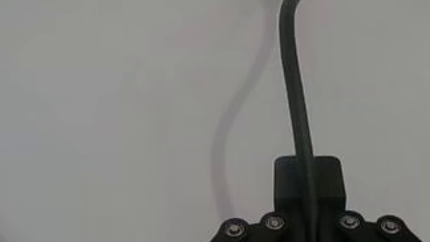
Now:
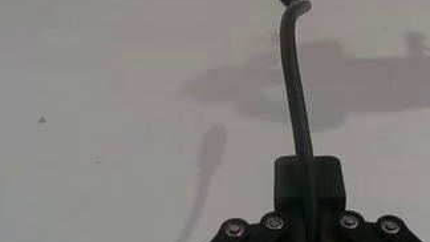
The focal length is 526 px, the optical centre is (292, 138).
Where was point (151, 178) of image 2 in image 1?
[263, 71]
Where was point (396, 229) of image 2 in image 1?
on the gripper
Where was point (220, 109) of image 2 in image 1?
out of view
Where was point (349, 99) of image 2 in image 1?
out of view
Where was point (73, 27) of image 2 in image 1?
out of view
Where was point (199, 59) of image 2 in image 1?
out of view
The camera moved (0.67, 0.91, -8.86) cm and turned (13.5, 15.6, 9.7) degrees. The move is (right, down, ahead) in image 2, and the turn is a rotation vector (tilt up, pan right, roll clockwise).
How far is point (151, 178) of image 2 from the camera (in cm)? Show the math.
Match in image 1: (263, 71)
Lens distortion: small
With the camera's turn undone = (263, 71) rotated by (-13.5, -15.6, -9.7) degrees = (113, 214)
Parallax in x = 113 − 151 = -38 px
Pixels from centre = 113 − 292 = -179 px
Depth = (focal length × move right − pixels from centre × move ahead) / parallax = (526 × 0.67 − (-179) × (-8.86)) / (-38) = (352.42 − 1585.94) / (-38) = -1233.52 / (-38) = 32.5 cm
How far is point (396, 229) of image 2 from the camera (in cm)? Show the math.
Match in image 1: it moves with the camera, so can't triangulate
Depth ≈ 14.7 cm
